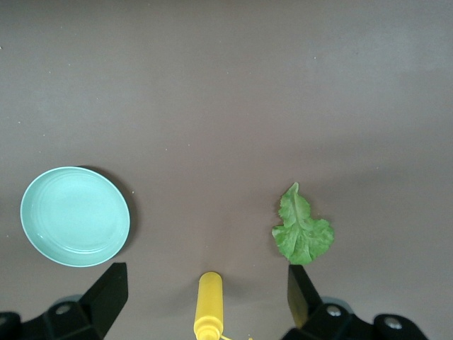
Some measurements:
In Hebrew reading order, which of the leaf or the yellow squeeze bottle at <208, 326> would be read last? -> The yellow squeeze bottle.
If this image were projected onto a thin translucent screen, which side of the yellow squeeze bottle at <208, 326> would the leaf seem to be on, left or right, to someone standing beside the projector? -> Right.
